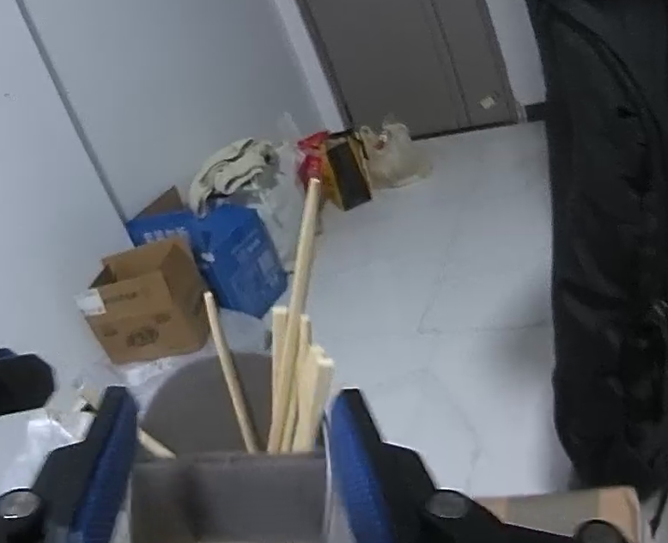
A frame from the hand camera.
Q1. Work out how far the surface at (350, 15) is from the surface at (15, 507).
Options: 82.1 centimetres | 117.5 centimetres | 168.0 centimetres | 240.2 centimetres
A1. 240.2 centimetres

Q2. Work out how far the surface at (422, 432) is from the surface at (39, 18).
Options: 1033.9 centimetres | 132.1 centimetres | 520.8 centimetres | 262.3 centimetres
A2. 132.1 centimetres

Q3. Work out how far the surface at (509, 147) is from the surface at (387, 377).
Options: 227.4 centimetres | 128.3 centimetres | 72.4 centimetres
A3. 128.3 centimetres

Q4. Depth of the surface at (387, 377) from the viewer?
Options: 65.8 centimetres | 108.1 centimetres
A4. 108.1 centimetres

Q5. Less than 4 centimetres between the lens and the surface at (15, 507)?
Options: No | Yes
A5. No

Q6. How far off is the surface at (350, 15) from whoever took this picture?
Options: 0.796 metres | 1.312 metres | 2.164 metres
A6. 2.164 metres

